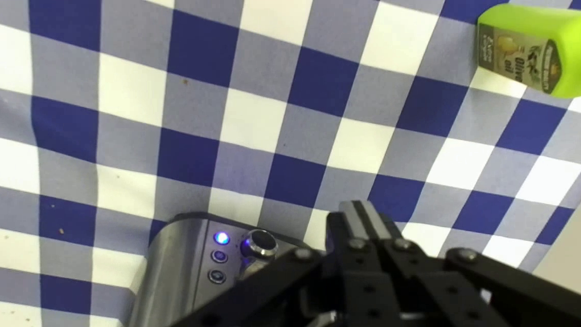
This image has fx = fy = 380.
Prompt: What's the grasp width for the round knob at (259,247) in cm? Round it.
Response: 3 centimeters

Prompt: what is distance of the round knob at (259,247) to the camera
Measure in cm. Round it.
Response: 28 centimeters

